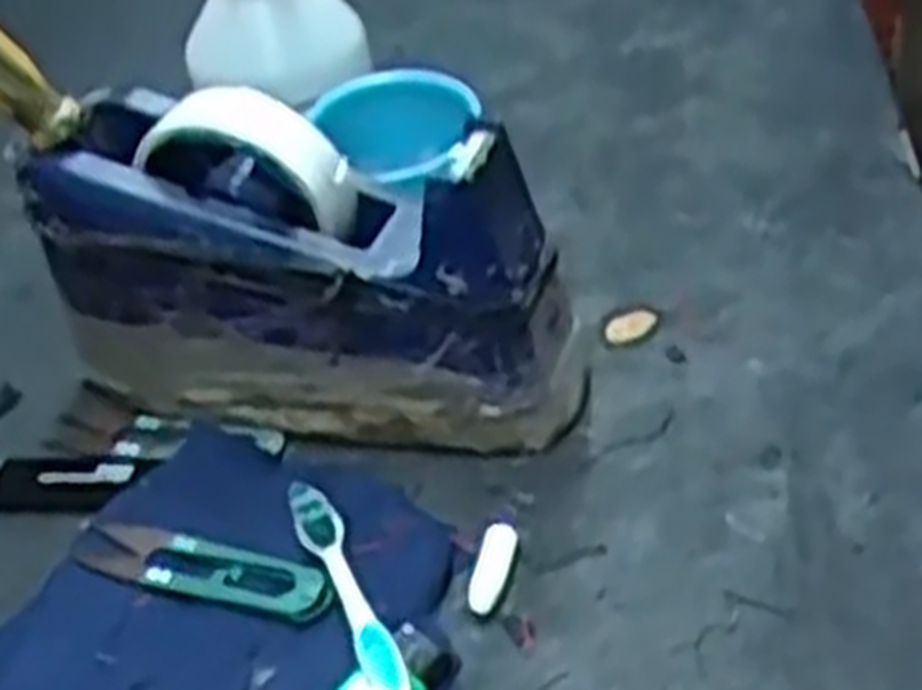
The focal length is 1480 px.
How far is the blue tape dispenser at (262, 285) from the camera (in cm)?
57.0
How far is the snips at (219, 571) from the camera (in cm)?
52.2
